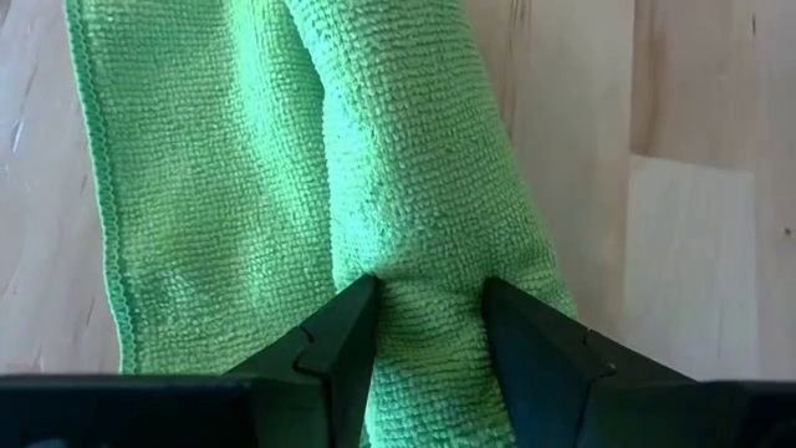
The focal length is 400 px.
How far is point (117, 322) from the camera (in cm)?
11.0
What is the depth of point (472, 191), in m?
0.10
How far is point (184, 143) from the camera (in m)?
0.12
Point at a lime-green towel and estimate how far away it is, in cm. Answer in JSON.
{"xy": [305, 166], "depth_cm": 12.1}
